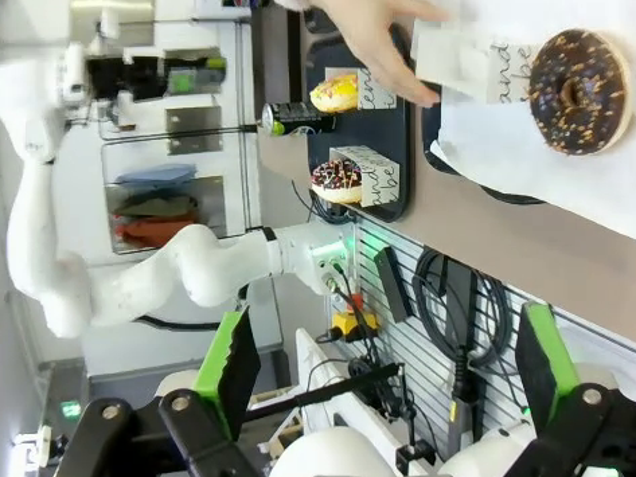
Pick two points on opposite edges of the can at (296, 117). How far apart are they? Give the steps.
Real span: about 12.0 cm
Endpoints: (261, 119), (335, 116)
Span in pixels = sqrt((335 - 261)^2 + (119 - 116)^2) = 74 px
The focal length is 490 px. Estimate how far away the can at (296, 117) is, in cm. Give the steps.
Depth = focal length * real span / span in pixels = 490 * 12.0 / 74 = 79.5 cm
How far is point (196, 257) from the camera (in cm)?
101.3
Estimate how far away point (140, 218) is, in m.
4.280
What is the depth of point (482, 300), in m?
0.740
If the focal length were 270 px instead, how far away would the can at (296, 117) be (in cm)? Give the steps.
Depth = focal length * real span / span in pixels = 270 * 12.0 / 74 = 43.8 cm
